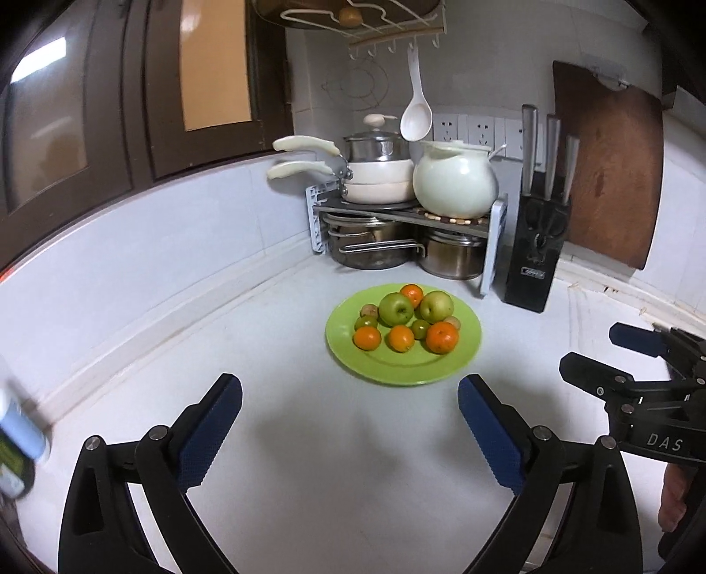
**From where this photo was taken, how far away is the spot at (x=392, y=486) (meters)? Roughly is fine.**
I'd say 0.21 meters.

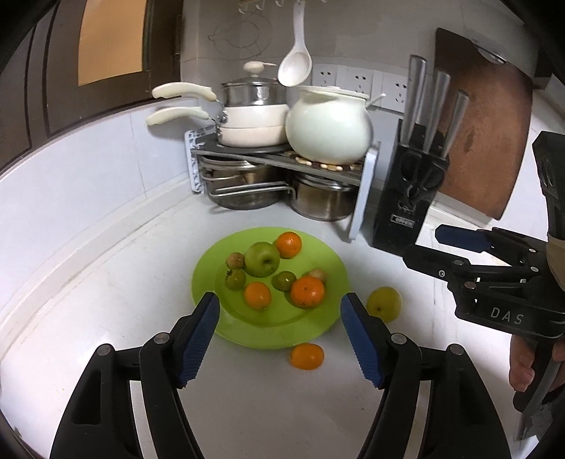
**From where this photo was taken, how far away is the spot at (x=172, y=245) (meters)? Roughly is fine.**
I'd say 0.37 meters.

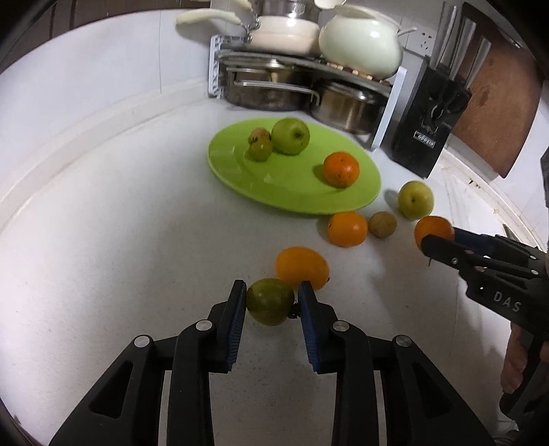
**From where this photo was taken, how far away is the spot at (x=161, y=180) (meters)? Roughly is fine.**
I'd say 0.22 meters.

